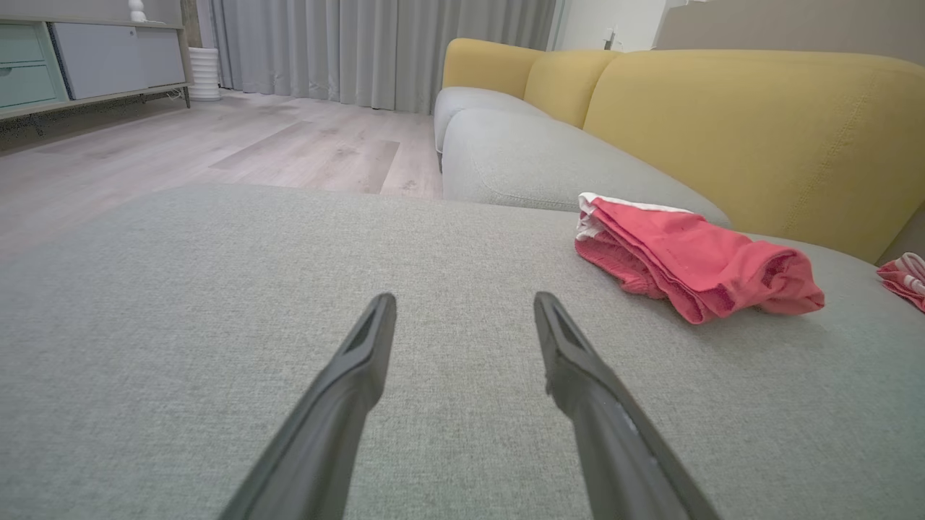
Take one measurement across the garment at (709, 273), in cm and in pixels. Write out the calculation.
Actual size ≈ 20.1 cm
Opposite edges: (578, 226), (812, 311)
Apparent size = √((812 - 578)² + (311 - 226)²) = 249 px
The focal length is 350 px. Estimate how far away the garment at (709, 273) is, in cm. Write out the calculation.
Depth = focal length × actual size / apparent size = 350 × 20.1 / 249 = 28.3 cm
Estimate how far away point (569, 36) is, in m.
2.712
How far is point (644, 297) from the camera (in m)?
0.285
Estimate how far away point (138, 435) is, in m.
0.151
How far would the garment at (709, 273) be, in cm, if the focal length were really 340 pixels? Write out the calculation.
Depth = focal length × actual size / apparent size = 340 × 20.1 / 249 = 27.4 cm
